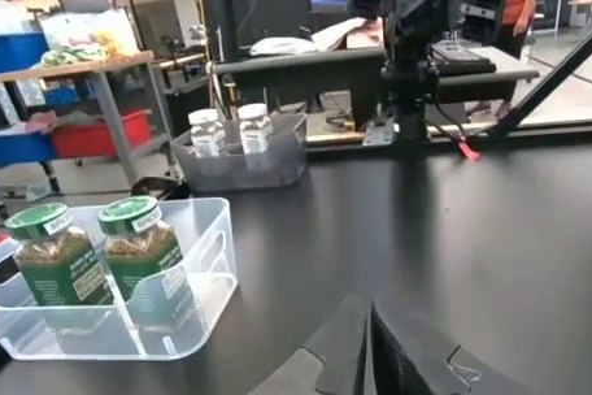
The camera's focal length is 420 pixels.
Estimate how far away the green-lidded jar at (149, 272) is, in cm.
32.6
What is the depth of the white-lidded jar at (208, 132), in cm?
66.9
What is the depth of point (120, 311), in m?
0.302
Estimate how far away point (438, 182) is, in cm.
58.3
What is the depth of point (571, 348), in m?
0.289
